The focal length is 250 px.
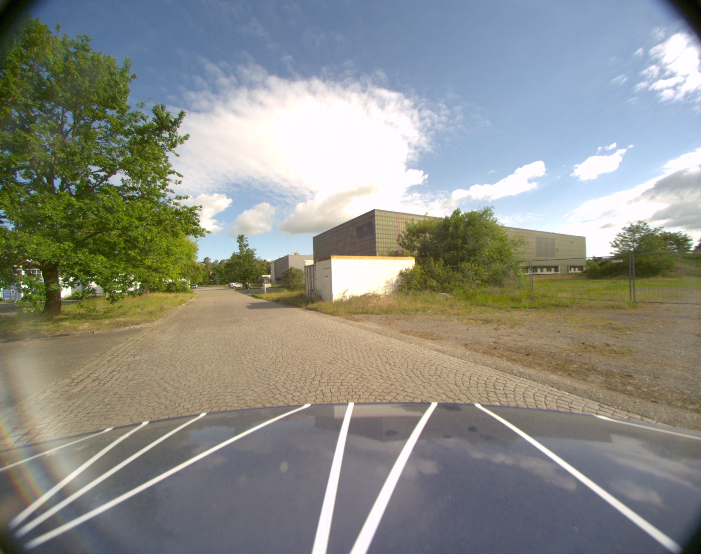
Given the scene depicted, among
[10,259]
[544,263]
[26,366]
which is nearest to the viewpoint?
[26,366]

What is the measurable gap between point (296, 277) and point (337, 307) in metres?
18.4

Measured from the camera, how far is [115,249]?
37.9 ft

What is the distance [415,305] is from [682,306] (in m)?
10.0

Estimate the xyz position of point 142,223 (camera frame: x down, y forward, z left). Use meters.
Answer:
(-2.26, 9.83, 8.38)

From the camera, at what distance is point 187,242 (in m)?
26.9

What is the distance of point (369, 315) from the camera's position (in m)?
10.3

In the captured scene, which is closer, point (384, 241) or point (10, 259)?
point (10, 259)

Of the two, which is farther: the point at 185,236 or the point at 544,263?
the point at 544,263

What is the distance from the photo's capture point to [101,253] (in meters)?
8.55

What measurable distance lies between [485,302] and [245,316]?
1185 centimetres

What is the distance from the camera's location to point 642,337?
19.1 ft

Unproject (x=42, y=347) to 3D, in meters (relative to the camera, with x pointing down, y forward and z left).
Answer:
(2.00, 7.23, 9.10)

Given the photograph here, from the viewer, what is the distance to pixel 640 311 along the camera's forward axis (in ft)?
28.9

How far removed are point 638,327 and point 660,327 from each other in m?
0.41

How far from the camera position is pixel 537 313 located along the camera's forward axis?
31.2 ft

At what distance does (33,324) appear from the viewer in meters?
9.32

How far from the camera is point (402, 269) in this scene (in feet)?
52.4

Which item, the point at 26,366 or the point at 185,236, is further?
the point at 185,236

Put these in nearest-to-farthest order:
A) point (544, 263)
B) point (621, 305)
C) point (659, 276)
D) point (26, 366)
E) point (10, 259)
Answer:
point (26, 366), point (10, 259), point (621, 305), point (659, 276), point (544, 263)

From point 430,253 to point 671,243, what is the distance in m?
62.2

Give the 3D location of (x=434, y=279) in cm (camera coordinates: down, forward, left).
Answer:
(-2, 1658, -555)

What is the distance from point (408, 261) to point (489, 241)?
19.5 ft
